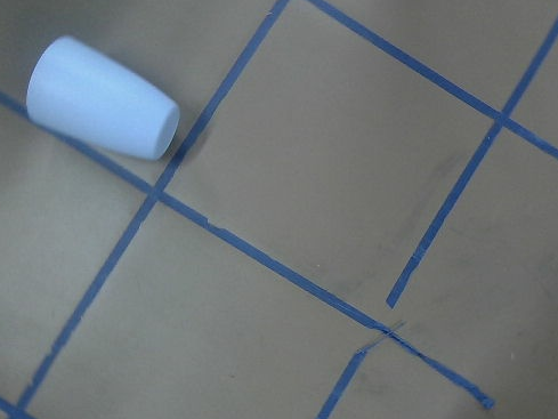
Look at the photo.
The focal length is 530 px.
breadth of the cup seen at (83,95):
0.071 meters.
the cup seen at (83,95) depth (from camera):
0.431 meters.
